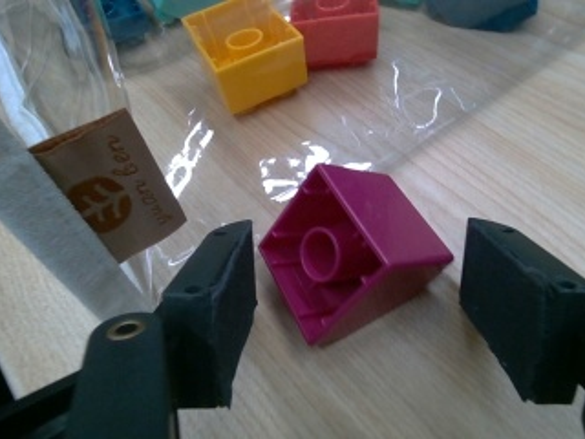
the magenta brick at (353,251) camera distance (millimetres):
93
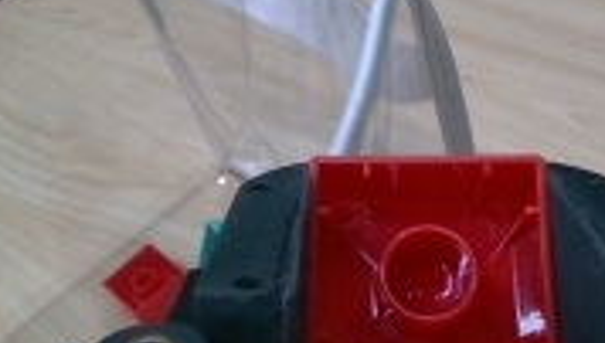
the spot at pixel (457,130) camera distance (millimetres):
242
